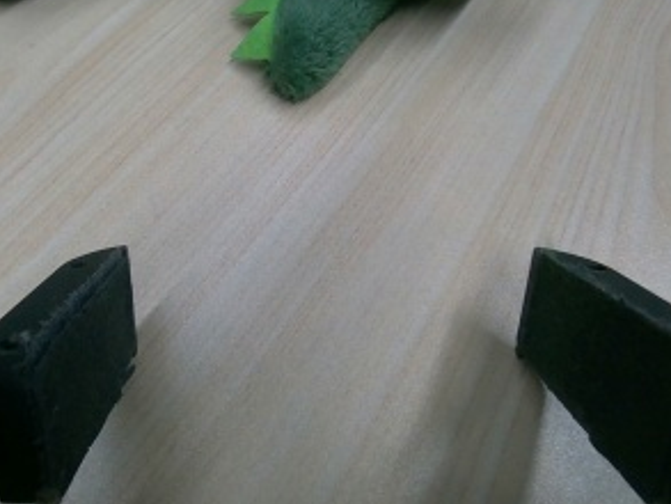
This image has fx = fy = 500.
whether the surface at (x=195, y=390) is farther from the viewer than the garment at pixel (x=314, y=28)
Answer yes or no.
no
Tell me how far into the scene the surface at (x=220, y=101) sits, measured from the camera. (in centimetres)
around 13.2 cm
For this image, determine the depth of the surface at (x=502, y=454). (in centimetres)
around 9.8 cm
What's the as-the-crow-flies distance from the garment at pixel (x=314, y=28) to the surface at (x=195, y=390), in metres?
around 0.092 m
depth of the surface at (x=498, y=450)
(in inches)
around 3.9 in
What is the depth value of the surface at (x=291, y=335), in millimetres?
around 105 mm
